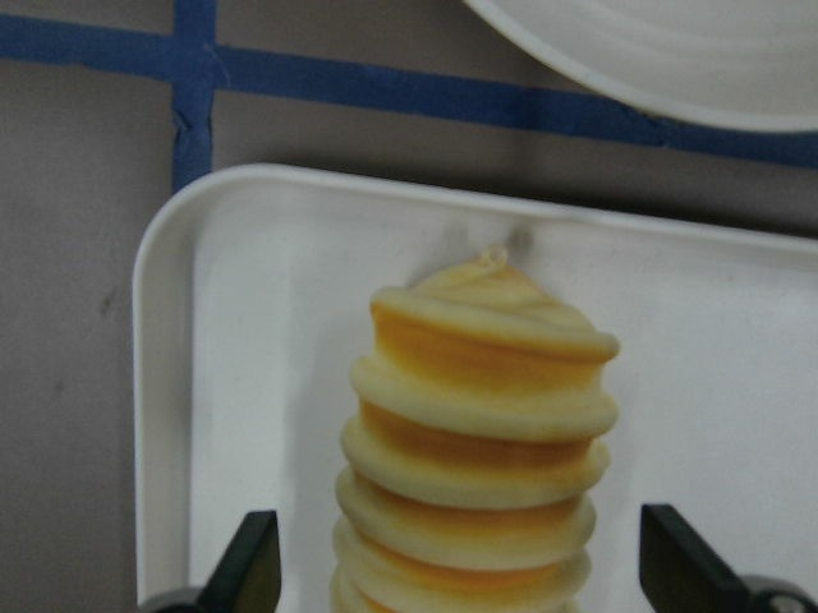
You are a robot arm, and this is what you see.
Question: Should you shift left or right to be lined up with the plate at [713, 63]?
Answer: Right

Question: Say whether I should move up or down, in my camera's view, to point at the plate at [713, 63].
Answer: Up

